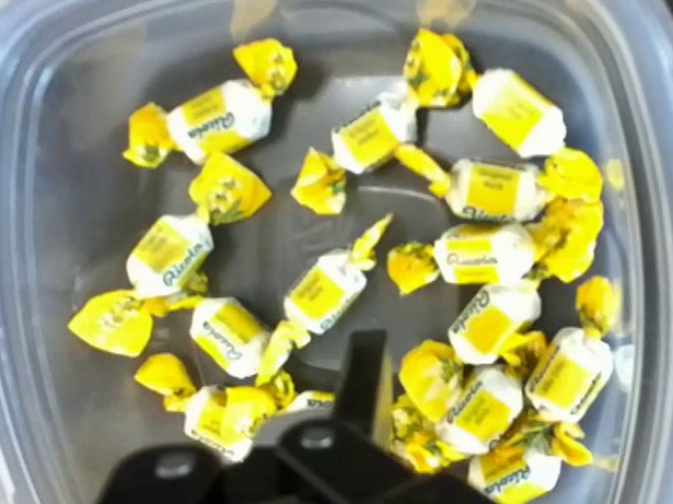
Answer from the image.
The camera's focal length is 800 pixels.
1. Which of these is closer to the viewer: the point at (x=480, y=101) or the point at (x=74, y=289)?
The point at (x=480, y=101).
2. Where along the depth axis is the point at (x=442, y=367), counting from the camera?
22.5 cm.
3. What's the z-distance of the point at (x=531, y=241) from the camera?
21.5 cm.
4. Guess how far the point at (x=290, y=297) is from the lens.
23.4 cm.
